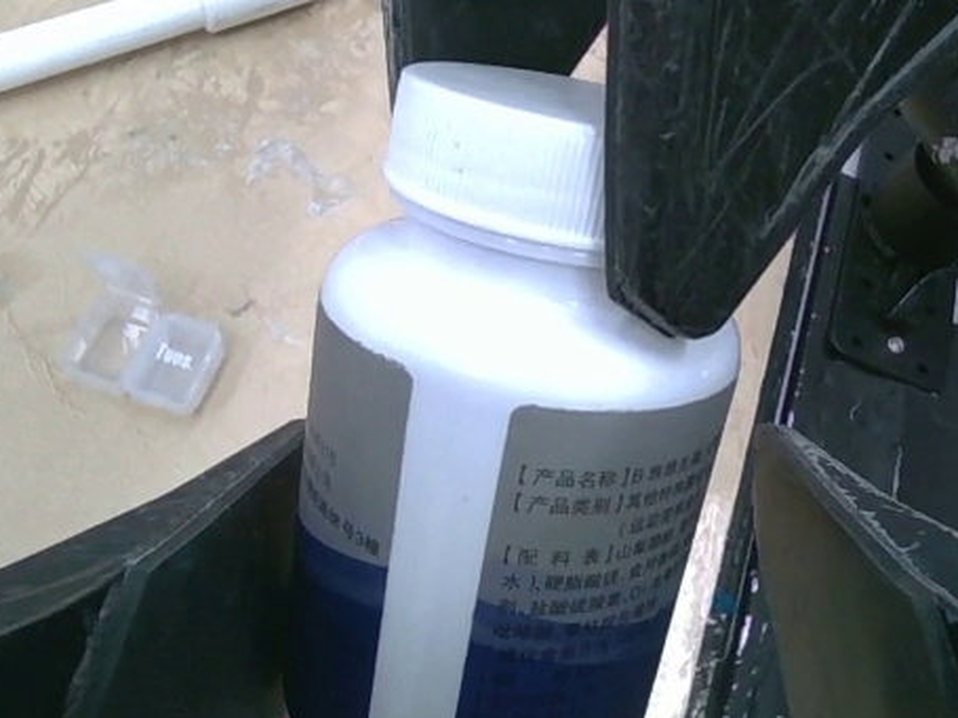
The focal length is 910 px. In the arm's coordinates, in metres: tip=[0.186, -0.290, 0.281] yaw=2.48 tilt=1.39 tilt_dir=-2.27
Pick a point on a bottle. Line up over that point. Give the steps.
Bottle: pixel (516, 417)
Going straight down, the gripper lands at: (541, 440)
Gap right in the picture ≈ -0.012 m
Gap up in the picture ≈ -0.020 m, ignoring height (the point only appears above the landing spot because of the viewpoint)
Picture right, in the arm's axes = (cos(yaw), sin(yaw)) = (cos(2.48), sin(2.48)) = (-0.789, 0.614)
Picture up, in the arm's axes = (-sin(yaw), cos(yaw)) = (-0.614, -0.789)
Move = gap right × picture right + gap up × picture up = -0.012 × (-0.789, 0.614) + (-0.020) × (-0.614, -0.789) = (0.022, 0.008) m
New position = tip + move = (0.186, -0.290) + (0.022, 0.008) = (0.208, -0.282) m
Length of the move = √(0.022² + 0.008²) = 0.023 m
Lined up to begin with (within 0.02 m)? 0.023 ≥ 0.02, so no
